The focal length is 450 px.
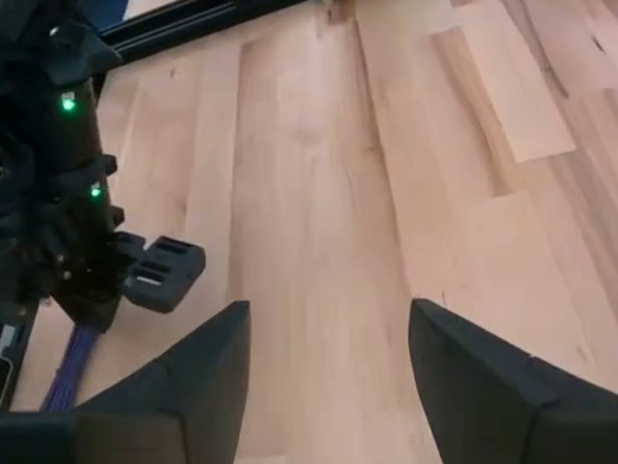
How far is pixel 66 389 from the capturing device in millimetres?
351

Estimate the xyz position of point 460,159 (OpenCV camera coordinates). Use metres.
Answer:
(0.117, -0.056, 0.358)

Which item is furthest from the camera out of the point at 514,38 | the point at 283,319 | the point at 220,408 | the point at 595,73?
the point at 514,38

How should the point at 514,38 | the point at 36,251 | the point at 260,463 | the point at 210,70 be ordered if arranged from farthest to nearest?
1. the point at 210,70
2. the point at 514,38
3. the point at 260,463
4. the point at 36,251

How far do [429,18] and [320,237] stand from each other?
26.4 centimetres

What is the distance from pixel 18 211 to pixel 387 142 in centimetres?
27.8

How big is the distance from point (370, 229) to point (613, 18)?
10.75 inches

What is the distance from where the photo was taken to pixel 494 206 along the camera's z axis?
32.7 cm

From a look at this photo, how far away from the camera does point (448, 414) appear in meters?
0.086

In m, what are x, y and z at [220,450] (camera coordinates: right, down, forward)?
(-0.015, 0.036, 0.073)

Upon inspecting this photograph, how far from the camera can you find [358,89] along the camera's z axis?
0.435 meters

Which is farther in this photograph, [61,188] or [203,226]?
[203,226]

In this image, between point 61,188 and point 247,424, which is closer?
point 61,188

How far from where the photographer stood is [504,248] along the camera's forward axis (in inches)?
12.16

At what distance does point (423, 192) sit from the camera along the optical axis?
35.1cm

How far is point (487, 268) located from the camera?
30.5 centimetres

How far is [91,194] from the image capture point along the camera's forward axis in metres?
0.273

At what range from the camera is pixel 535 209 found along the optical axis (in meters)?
0.317

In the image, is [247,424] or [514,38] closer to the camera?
[247,424]

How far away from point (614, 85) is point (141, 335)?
416 mm

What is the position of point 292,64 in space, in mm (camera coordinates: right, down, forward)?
(-18, -178, 486)

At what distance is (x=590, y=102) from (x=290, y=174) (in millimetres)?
241

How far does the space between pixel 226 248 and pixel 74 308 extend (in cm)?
12.5
